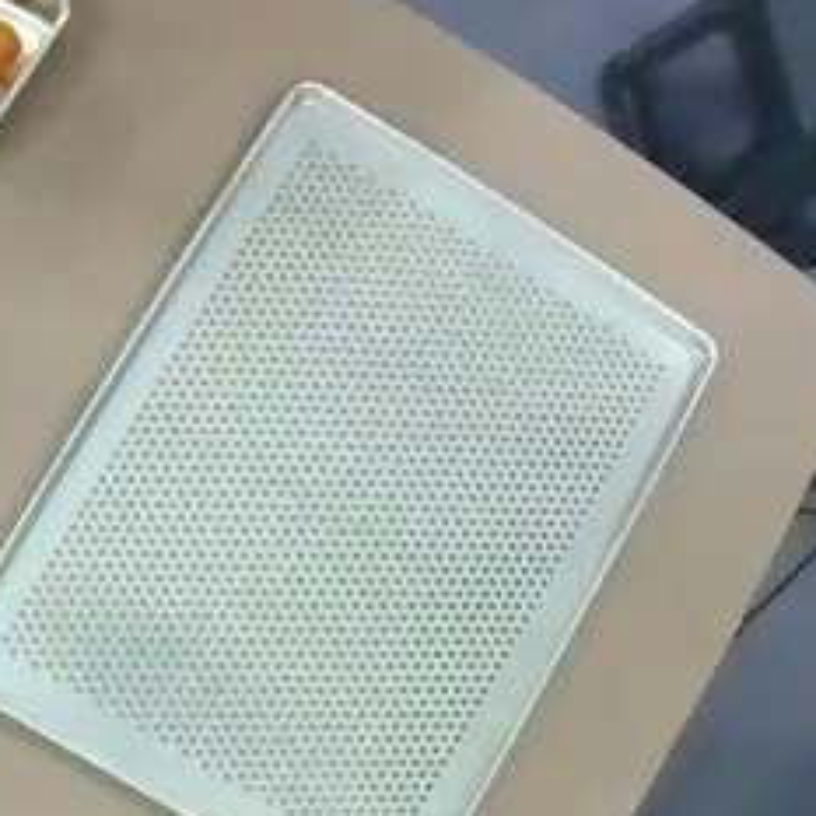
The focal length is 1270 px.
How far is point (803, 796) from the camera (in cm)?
170.9
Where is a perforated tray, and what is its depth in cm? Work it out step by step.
Position in the image: (288, 590)
Opposite edges: (163, 804), (518, 213)
Size in pixels = sqrt((518 - 163)^2 + (804 - 213)^2) = 689 px
Real size ≈ 40.8 cm
Distance from the camera = focal length * real size / size in pixels = 1270 * 40.8 / 689 = 75.2 cm
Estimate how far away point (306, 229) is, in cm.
72.3
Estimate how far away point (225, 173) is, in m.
0.720
